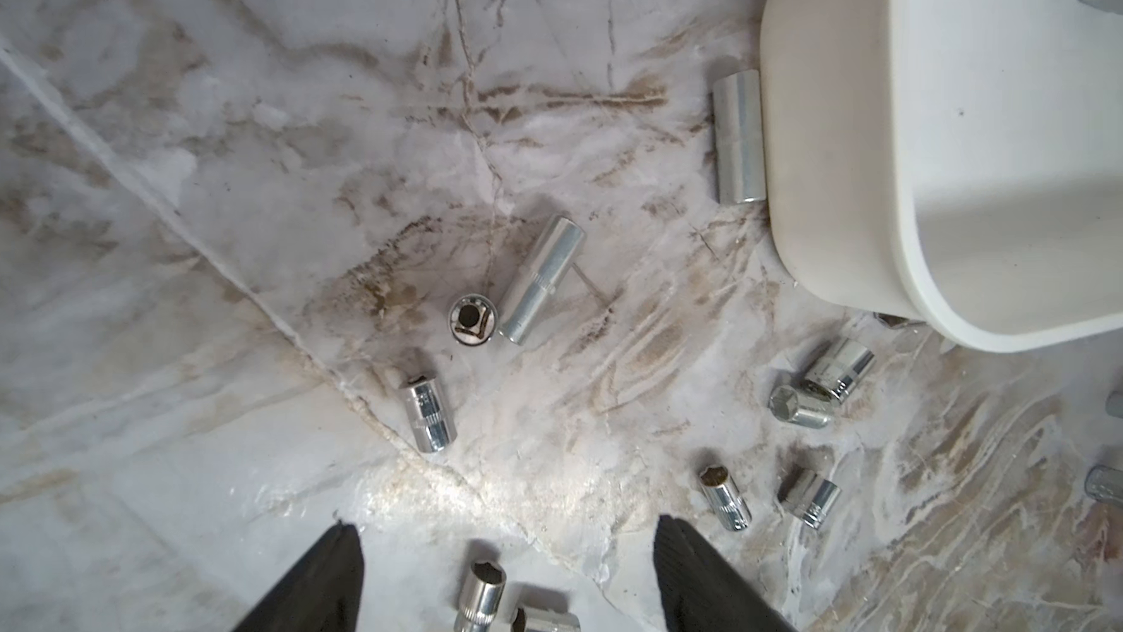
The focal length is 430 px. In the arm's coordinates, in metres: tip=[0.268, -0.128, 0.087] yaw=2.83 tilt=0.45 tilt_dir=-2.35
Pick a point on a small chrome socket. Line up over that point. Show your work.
Small chrome socket: pixel (720, 490)
Where the gripper would land: (469, 421)
Gap right in the image ≈ 0.106 m
Gap up in the image ≈ -0.032 m
Image right, in the arm's axes = (cos(yaw), sin(yaw)) = (cos(2.83), sin(2.83)) = (-0.952, 0.307)
Image up, in the arm's axes = (-sin(yaw), cos(yaw)) = (-0.307, -0.952)
Move = gap right · image right + gap up · image up = 0.106 · (-0.952, 0.307) + (-0.032) · (-0.307, -0.952) = (-0.091, 0.063) m
Goal = tip + move = (0.268, -0.128) + (-0.091, 0.063) = (0.177, -0.065) m
Length of the move = √((-0.091)² + 0.063²) = 0.111 m
Lined up before moving (within 0.02 m)? 0.111 ≥ 0.02, so no
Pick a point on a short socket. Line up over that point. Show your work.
Short socket: pixel (430, 417)
Where the gripper would land: (469, 421)
Gap right in the image ≈ -0.016 m
Gap up in the image ≈ 0.007 m
Image right, in the arm's axes = (cos(yaw), sin(yaw)) = (cos(2.83), sin(2.83)) = (-0.952, 0.307)
Image up, in the arm's axes = (-sin(yaw), cos(yaw)) = (-0.307, -0.952)
Move = gap right · image right + gap up · image up = -0.016 · (-0.952, 0.307) + 0.007 · (-0.307, -0.952) = (0.013, -0.012) m
Goal = tip + move = (0.268, -0.128) + (0.013, -0.012) = (0.281, -0.140) m
Length of the move = √(0.013² + (-0.012)²) = 0.018 m
Lined up before moving (within 0.02 m)? 0.018 < 0.02, so yes
